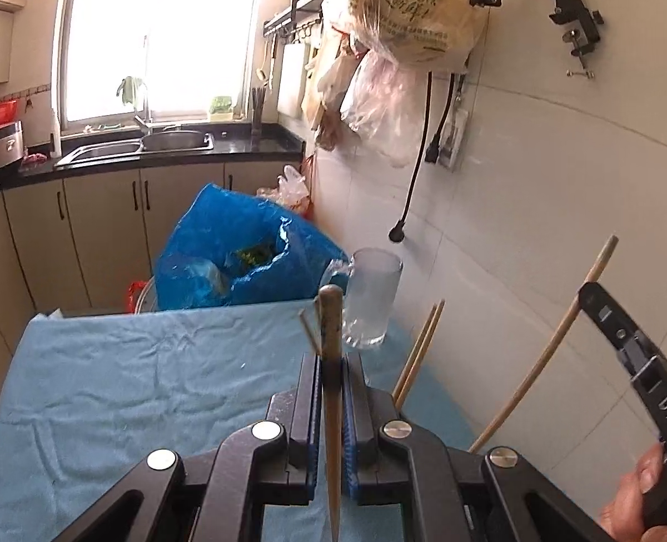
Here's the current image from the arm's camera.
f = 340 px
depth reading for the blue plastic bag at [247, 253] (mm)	873
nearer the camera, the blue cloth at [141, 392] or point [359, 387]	point [359, 387]
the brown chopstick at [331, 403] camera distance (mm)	113
